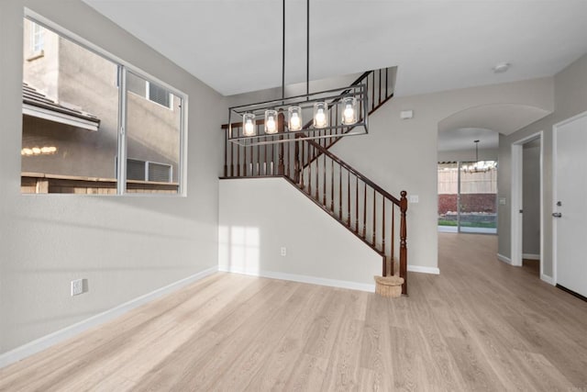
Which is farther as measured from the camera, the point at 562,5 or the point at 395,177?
the point at 395,177

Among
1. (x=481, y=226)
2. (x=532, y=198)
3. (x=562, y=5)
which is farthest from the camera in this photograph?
(x=481, y=226)

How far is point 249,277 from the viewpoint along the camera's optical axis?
143 inches

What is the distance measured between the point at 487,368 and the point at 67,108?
3.91 m

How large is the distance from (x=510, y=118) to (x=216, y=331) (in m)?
5.14

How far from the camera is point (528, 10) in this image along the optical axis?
212 centimetres

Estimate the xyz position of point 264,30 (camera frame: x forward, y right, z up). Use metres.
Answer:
(2.46, -0.29, 1.67)

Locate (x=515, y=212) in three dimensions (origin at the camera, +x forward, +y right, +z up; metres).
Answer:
(4.30, 3.92, -0.29)

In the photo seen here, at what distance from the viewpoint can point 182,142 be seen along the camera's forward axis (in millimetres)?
3299

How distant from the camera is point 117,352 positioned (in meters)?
1.87

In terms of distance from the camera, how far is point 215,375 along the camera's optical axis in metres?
1.64

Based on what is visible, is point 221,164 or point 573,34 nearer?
point 573,34

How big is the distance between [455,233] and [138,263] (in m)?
8.99

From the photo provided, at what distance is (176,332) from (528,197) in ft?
20.3

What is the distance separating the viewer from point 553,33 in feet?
7.97

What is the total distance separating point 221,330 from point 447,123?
4423 mm

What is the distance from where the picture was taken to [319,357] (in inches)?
71.7

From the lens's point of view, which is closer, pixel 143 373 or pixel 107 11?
pixel 143 373

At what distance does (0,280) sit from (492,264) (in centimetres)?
616

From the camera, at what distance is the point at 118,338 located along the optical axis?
206 centimetres

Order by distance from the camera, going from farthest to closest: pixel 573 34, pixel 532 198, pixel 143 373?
pixel 532 198 > pixel 573 34 > pixel 143 373

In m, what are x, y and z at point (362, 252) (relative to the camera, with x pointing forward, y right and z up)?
(3.18, 0.91, -0.73)

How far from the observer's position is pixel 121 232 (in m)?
2.47
